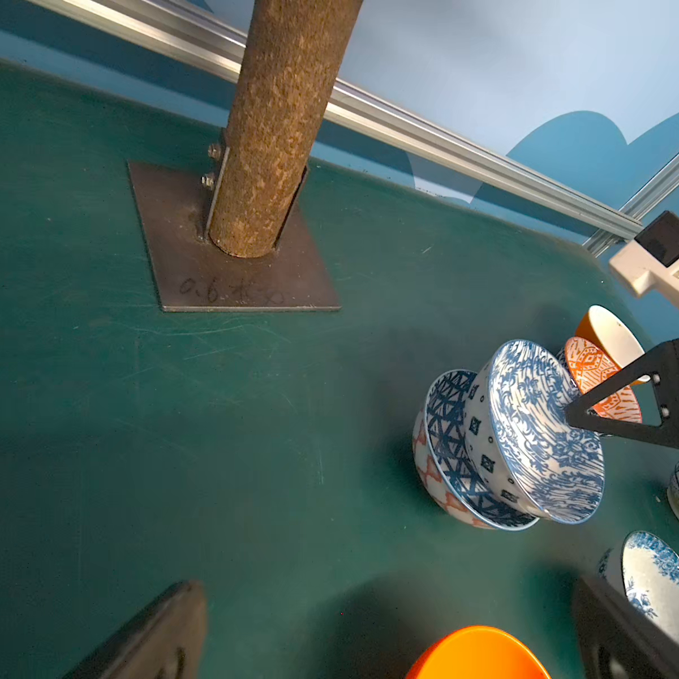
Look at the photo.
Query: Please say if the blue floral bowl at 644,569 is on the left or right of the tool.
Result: Right.
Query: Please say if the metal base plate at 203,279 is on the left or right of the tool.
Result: Left.
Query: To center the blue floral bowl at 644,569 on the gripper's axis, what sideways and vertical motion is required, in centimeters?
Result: Right by 21.8 centimeters, down by 20.7 centimeters.
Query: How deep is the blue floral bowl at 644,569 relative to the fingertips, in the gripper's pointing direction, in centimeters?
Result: About 15.5 centimeters.
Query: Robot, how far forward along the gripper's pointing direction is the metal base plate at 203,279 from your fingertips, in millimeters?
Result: About 208 millimeters.
